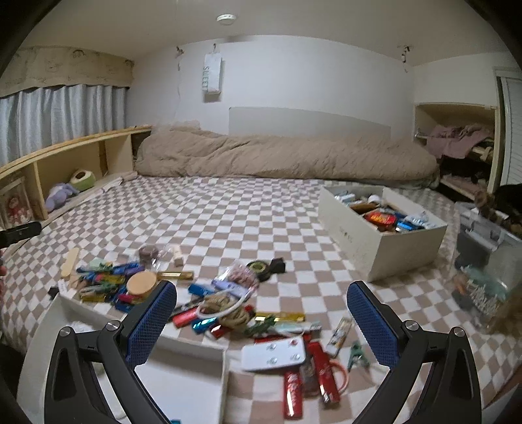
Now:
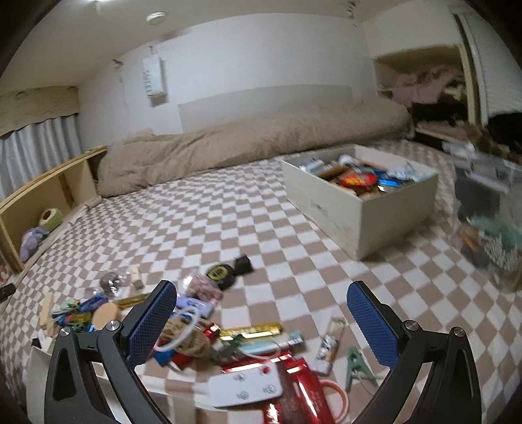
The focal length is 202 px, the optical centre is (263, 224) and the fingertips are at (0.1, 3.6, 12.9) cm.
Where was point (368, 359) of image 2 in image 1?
[366, 352]
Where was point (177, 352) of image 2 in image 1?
[218, 322]
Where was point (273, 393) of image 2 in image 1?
[298, 360]
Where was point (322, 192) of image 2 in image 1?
[351, 222]
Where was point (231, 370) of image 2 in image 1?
[261, 342]
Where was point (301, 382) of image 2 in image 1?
[316, 359]
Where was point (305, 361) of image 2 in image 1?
[320, 344]
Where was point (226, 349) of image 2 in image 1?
[259, 326]
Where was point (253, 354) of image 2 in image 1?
[282, 331]
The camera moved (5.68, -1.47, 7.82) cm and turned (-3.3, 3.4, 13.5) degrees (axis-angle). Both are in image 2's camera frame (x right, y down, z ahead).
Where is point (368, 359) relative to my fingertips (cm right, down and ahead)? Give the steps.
In image 1: (366, 352)
Lens distortion: too large to triangulate
Estimated depth ~ 16.5 cm
Right of the camera ~ 11.8 cm
Down from the camera ~ 15.0 cm
Offset = (right, down, depth) - fingertips = (11.8, 15.0, 16.5) - (0.1, 3.6, 12.9) = (11.7, 11.4, 3.6) cm
Between the fingers? no
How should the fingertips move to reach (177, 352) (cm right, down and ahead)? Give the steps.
In image 1: (218, 322)
Lens distortion: too large to triangulate
Estimated depth ~ 20.8 cm
Right of the camera ~ -11.2 cm
Down from the camera ~ 16.8 cm
Offset = (right, down, depth) - fingertips = (-11.2, 16.8, 20.8) - (0.1, 3.6, 12.9) = (-11.3, 13.2, 7.9) cm
Between the fingers? no
